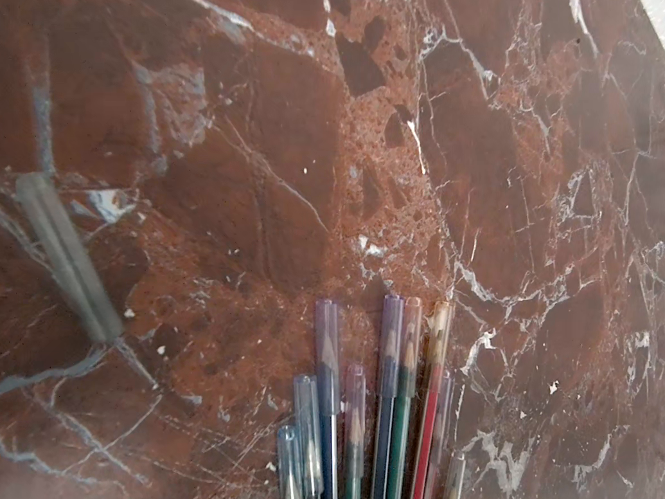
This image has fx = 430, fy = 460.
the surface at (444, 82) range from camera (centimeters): 25.2
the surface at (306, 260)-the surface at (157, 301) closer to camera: surface at (157, 301)
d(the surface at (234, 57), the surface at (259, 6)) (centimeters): 2.4
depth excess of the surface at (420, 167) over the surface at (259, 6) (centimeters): 5.7
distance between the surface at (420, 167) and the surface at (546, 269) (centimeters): 15.6
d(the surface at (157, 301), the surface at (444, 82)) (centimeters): 19.2
